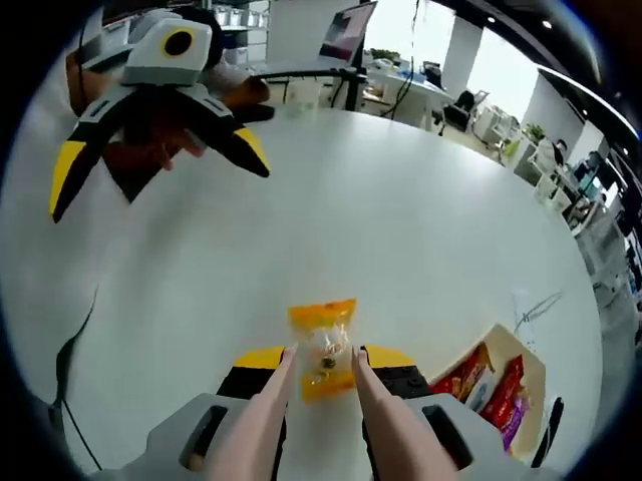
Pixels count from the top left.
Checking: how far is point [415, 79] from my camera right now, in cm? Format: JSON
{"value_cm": 148.1}

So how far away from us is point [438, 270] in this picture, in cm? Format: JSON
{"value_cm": 20.9}

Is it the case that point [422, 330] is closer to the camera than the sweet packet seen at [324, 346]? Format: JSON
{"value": false}

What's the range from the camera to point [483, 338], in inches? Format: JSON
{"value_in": 5.2}

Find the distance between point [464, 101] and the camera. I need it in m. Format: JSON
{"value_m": 1.375}

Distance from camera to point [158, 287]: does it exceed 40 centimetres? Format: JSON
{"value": false}

